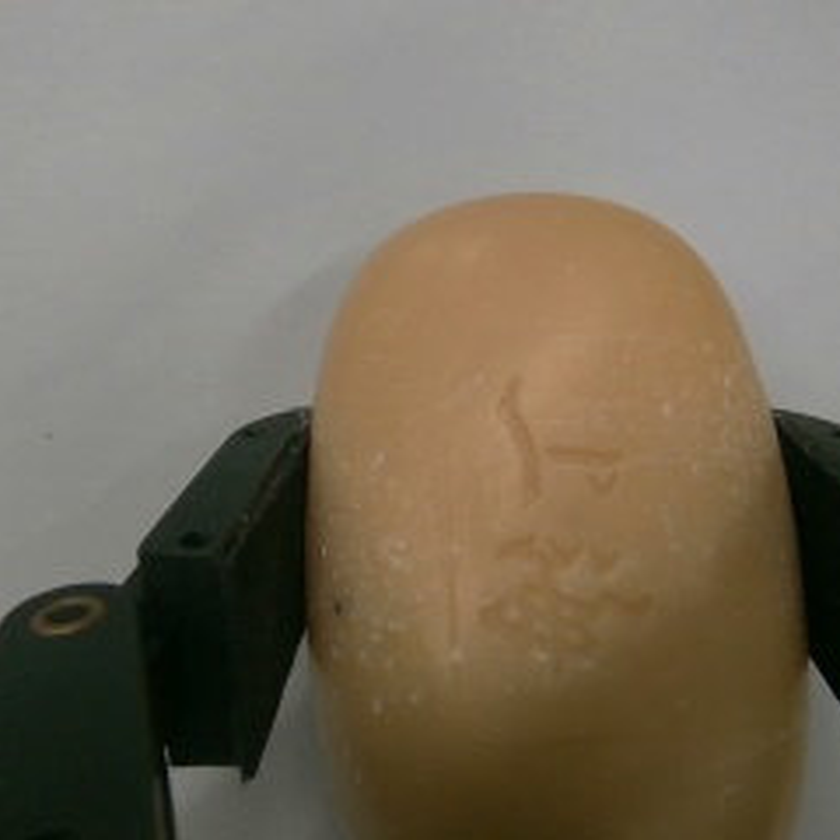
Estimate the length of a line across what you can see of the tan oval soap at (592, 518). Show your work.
Physical size ≈ 5.2 cm
Edge pixels: (309, 518), (789, 518)
Apparent size = 789 − 309 = 480 px
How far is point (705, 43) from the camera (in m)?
0.146
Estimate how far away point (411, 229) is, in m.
0.094
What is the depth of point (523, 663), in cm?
7.0
